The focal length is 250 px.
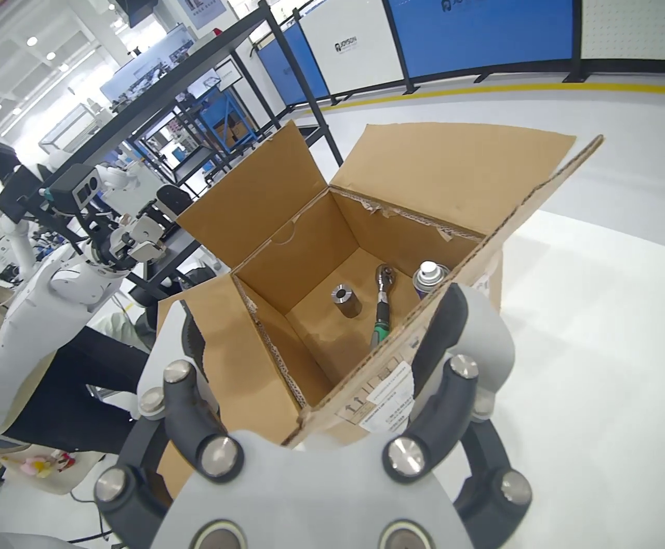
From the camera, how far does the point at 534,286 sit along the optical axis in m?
0.335

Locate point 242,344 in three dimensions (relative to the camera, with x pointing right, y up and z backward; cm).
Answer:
(-9.9, -8.0, -28.4)

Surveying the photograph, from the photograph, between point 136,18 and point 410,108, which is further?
point 136,18

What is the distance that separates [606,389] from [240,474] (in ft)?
1.210

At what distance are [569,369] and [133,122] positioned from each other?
997 millimetres

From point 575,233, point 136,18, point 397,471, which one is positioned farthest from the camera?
point 136,18

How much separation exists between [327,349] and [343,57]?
11.126 feet

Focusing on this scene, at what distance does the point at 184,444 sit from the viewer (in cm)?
6.5

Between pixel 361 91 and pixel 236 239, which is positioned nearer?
pixel 236 239

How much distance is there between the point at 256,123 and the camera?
373.0cm

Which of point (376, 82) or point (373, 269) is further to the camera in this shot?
point (376, 82)

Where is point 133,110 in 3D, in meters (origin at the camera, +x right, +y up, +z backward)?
(-0.479, 0.398, -0.567)

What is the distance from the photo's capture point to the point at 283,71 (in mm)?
3385

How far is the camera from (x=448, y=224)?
0.858 feet

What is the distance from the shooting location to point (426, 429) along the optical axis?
0.065 m

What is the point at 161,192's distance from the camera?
0.381 metres

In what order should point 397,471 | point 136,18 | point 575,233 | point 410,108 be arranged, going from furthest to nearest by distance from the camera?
1. point 136,18
2. point 410,108
3. point 575,233
4. point 397,471

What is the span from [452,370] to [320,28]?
12.181ft

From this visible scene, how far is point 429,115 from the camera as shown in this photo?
6.380ft

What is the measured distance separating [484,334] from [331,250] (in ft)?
1.405

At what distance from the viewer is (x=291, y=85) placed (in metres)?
3.489

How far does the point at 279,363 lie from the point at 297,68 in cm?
83.4

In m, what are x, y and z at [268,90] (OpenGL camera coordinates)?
(-0.953, 2.797, -3.667)
